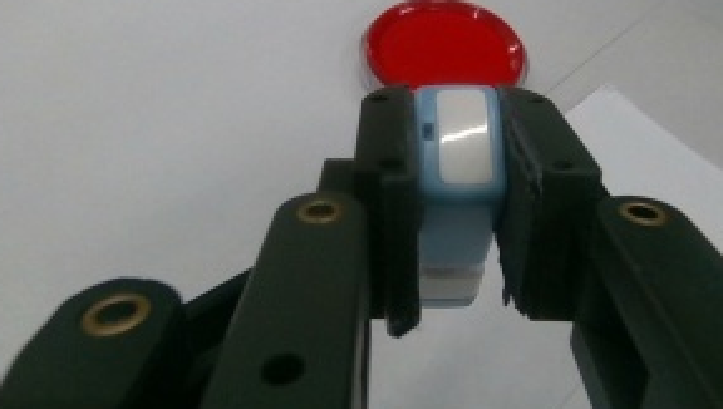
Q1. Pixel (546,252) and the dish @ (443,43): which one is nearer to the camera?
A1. pixel (546,252)

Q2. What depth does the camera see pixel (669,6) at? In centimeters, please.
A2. 29.7

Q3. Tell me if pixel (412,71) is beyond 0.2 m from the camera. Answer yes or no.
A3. Yes

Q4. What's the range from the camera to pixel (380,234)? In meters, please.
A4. 0.087

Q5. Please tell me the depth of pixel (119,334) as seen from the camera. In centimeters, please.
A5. 6.1

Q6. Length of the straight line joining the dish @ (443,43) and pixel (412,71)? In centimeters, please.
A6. 2.6

